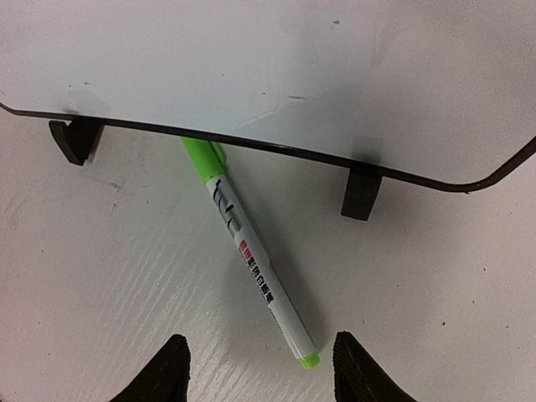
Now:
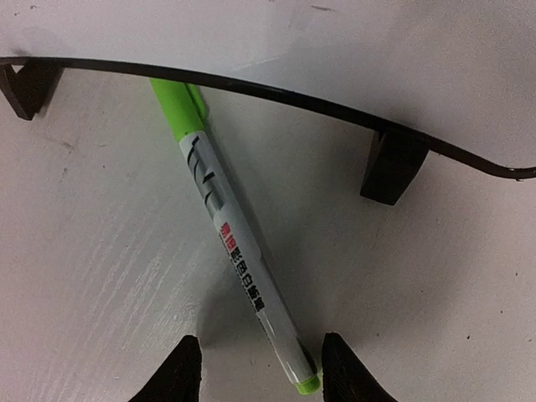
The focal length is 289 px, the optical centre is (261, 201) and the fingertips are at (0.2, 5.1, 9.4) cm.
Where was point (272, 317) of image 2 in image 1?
[280, 307]
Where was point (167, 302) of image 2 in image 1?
[201, 302]
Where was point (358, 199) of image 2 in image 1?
[340, 218]
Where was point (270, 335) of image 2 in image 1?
[279, 321]
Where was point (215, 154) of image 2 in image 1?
[233, 191]
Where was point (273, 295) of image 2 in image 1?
[280, 290]
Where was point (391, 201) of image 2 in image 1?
[364, 217]
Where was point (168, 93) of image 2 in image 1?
[196, 147]
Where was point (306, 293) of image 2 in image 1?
[304, 289]
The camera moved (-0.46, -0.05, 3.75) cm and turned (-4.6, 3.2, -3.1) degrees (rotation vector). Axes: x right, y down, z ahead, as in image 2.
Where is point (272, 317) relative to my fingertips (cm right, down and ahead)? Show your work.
Same point in image 1: (280, 307)
Lens distortion: small
With the camera's turn undone = (280, 307) rotated by (4.6, -3.2, 3.1) degrees = (259, 282)
Shift in y = 282 - 317 = -35 px
Pixels from centre = 282 - 201 = 81 px
Depth = (focal length * move down - pixels from centre * move ahead) / shift = (289 * (-0.05) - 81 * 3.75) / (-35) = (-14.45 - 303.75) / (-35) = -318.2 / (-35) = 9.1 cm
Right of the camera: about 0.4 cm
Down from the camera: about 3.9 cm
From the fingertips = (right, down, depth) - fingertips = (0.4, 3.9, 9.1) - (0.2, 5.1, 9.4) = (0.2, -1.2, -0.3) cm
Between the fingers? maybe
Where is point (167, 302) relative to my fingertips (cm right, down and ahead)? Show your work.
Same point in image 1: (201, 302)
Lens distortion: large, but it has little effect on this depth
With the camera's turn undone = (201, 302) rotated by (4.6, -3.2, 3.1) degrees = (181, 274)
Shift in y = 274 - 302 = -28 px
Pixels from centre = 274 - 201 = 73 px
Depth = (focal length * move down - pixels from centre * move ahead) / shift = (289 * (-0.05) - 73 * 3.75) / (-28) = (-14.45 - 273.75) / (-28) = -288.2 / (-28) = 10.3 cm
Right of the camera: about -3.7 cm
Down from the camera: about 3.9 cm
From the fingertips = (right, down, depth) - fingertips = (-3.7, 3.9, 10.3) - (0.2, 5.1, 9.4) = (-3.9, -1.2, 0.9) cm
Between the fingers? maybe
